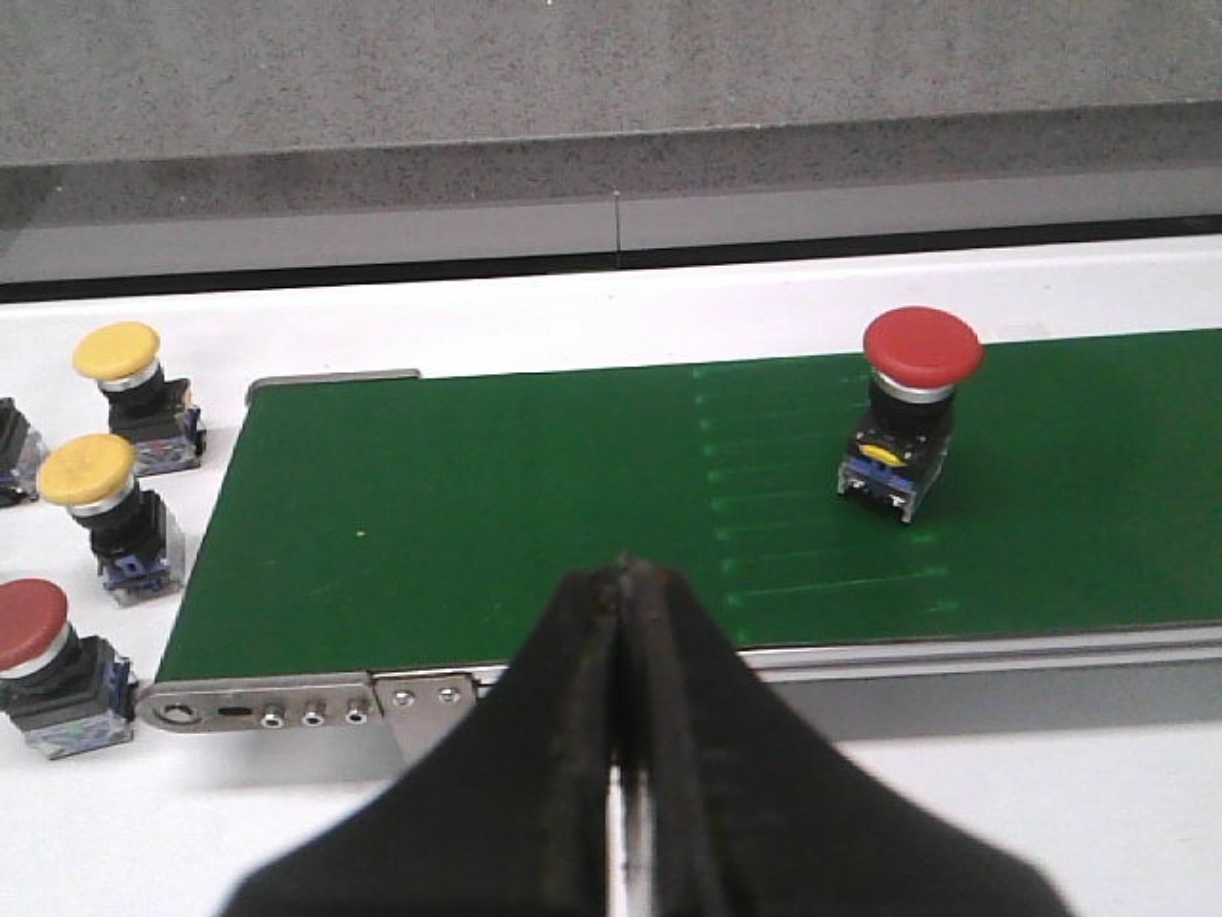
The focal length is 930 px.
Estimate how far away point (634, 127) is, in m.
0.529
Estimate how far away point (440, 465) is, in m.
0.390
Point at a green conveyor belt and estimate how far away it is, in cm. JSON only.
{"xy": [401, 520], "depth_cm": 37.0}
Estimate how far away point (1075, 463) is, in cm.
37.4
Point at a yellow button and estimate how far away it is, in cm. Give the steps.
Location: (86, 469)
Endpoints: (41, 469), (130, 469)
Apparent size = 130 - 41 = 89 px
True size ≈ 3.6 cm
Depth = focal length × true size / apparent size = 930 × 3.6 / 89 = 37.6 cm
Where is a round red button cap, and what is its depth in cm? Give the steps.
Location: (919, 344)
Endpoints: (865, 347), (982, 347)
Apparent size = 982 - 865 = 117 px
True size ≈ 3.9 cm
Depth = focal length × true size / apparent size = 930 × 3.9 / 117 = 31.0 cm
